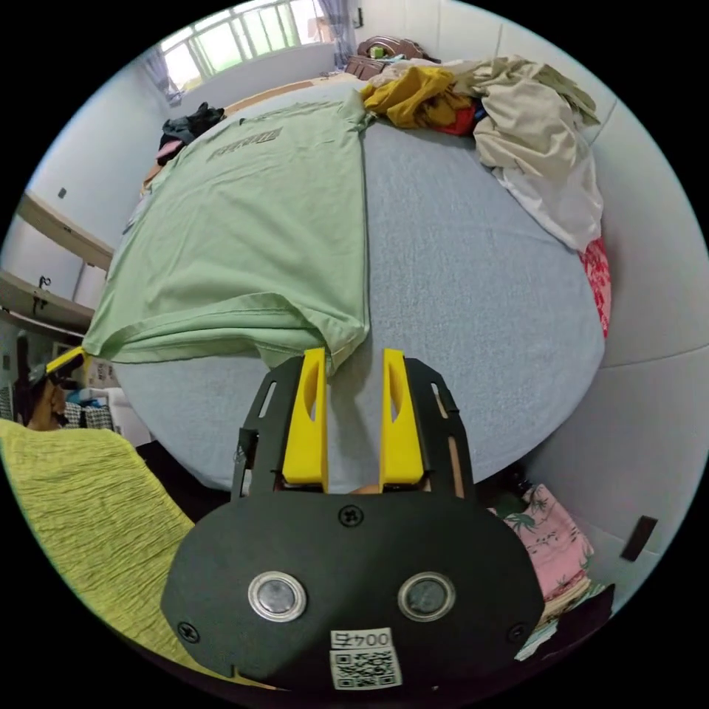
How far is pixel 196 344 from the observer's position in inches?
10.36

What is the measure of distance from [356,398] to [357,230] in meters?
0.251

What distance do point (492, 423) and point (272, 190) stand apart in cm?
55.4

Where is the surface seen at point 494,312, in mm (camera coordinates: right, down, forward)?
(206, -73, 263)

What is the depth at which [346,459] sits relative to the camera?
0.808ft

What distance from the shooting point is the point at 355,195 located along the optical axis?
11.67 inches

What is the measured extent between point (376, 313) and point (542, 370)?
0.281 meters

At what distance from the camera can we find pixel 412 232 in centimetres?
28.4

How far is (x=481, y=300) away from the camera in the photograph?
10.47 inches

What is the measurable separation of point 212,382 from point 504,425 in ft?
1.424

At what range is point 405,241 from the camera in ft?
0.924

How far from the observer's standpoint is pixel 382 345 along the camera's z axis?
261 millimetres

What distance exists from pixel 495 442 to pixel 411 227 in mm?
348

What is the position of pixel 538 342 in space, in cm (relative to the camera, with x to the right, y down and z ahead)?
(29.2, -3.1, 25.5)

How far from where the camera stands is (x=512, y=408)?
245mm

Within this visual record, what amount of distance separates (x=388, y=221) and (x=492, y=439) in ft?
1.199

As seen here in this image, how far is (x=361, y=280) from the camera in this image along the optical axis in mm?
272

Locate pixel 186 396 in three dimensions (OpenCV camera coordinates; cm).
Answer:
(-27.7, 5.8, 26.9)
